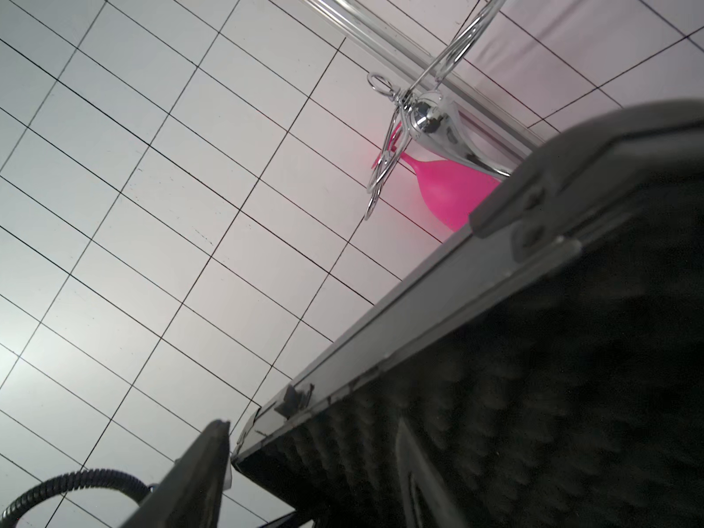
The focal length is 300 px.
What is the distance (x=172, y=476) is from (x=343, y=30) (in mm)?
522

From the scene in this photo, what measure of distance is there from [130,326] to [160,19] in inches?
17.06

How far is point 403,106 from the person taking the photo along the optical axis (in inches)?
12.17

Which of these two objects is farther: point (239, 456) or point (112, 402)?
point (112, 402)

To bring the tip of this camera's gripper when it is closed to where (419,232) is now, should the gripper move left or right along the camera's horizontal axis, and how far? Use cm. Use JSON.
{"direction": "right", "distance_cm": 11.4}

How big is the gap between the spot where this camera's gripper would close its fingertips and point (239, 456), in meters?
0.161

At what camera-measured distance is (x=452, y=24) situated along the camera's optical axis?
14.79 inches

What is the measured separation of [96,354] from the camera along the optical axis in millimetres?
415

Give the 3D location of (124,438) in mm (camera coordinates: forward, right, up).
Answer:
(428, -359, -258)

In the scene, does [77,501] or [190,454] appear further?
[77,501]

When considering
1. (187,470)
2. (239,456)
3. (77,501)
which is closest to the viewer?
(187,470)

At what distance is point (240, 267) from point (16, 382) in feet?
1.255

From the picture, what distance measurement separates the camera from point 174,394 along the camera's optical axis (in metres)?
0.436

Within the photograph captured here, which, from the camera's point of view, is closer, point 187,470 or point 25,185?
point 187,470

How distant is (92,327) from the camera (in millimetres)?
412

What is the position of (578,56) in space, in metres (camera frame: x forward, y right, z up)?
(0.336, 0.232, 0.200)

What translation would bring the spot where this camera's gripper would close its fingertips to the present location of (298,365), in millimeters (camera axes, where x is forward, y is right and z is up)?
(371, -76, -101)

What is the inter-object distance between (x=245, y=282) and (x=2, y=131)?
1.365ft

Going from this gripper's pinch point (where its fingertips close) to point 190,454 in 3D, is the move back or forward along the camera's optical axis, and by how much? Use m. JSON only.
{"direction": "back", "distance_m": 0.025}

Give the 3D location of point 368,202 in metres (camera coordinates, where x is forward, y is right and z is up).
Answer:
(0.468, 0.023, 0.090)

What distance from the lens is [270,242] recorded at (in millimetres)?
447

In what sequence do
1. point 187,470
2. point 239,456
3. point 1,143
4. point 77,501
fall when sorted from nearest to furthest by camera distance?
point 187,470 < point 239,456 < point 1,143 < point 77,501

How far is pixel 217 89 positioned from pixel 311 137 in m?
0.157

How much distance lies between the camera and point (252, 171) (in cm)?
43.7

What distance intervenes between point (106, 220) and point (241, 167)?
21.9cm

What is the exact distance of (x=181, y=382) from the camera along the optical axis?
437 millimetres

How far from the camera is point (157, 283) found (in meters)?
0.424
